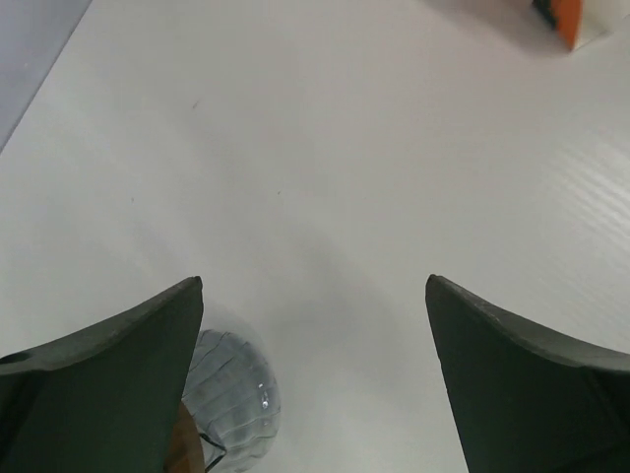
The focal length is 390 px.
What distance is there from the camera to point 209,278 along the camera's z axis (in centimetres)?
32.1

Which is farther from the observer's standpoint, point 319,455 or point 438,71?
point 319,455

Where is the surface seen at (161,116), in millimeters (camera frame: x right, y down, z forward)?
(-140, -110, 343)

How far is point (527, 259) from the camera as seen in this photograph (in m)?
0.240

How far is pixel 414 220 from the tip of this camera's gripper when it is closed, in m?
0.138

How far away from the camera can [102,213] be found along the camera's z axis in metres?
0.364

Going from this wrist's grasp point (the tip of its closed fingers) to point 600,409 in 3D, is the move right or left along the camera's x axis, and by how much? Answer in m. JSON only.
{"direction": "right", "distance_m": 0.045}

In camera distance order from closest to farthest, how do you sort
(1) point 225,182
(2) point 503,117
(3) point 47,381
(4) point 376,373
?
(3) point 47,381
(2) point 503,117
(4) point 376,373
(1) point 225,182

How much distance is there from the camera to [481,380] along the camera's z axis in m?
0.100

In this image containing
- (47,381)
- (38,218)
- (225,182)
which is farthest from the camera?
(38,218)

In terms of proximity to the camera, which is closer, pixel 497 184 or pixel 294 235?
pixel 497 184

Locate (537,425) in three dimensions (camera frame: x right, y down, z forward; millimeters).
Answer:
(43, 36, 75)

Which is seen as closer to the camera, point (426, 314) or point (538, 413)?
point (538, 413)

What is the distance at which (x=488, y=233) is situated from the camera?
0.248 m

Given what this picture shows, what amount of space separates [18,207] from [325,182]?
346mm

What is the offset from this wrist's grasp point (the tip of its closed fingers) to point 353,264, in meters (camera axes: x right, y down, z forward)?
(0.028, 0.000, 0.130)

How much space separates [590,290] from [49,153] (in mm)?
483

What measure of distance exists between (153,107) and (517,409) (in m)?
0.362

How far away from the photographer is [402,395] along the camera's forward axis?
26.5 cm

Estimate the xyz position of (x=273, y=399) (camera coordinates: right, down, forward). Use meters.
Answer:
(-0.034, 0.120, 0.288)

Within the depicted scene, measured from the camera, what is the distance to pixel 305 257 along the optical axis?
0.292 metres

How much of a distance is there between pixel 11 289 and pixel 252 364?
0.305 meters

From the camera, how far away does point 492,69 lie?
25.0 centimetres

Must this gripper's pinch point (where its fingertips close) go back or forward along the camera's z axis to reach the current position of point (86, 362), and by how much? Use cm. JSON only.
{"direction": "back", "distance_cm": 7.4}

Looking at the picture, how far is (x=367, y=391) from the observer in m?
0.273

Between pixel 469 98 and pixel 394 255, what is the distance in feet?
0.382

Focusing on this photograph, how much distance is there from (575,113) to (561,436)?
23.0 centimetres
